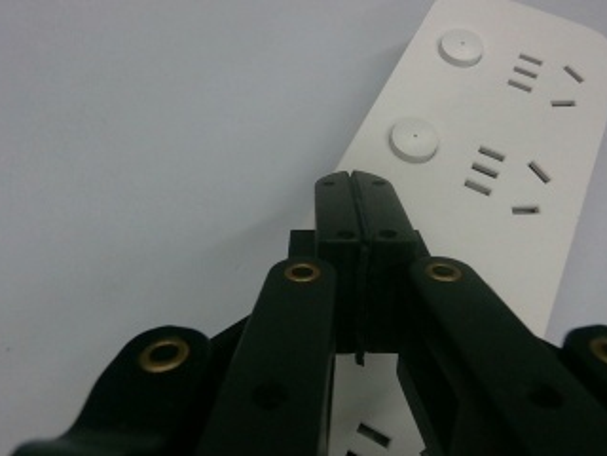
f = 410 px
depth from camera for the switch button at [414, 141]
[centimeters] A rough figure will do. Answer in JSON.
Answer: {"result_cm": 12}
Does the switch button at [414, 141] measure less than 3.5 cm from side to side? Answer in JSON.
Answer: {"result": true}
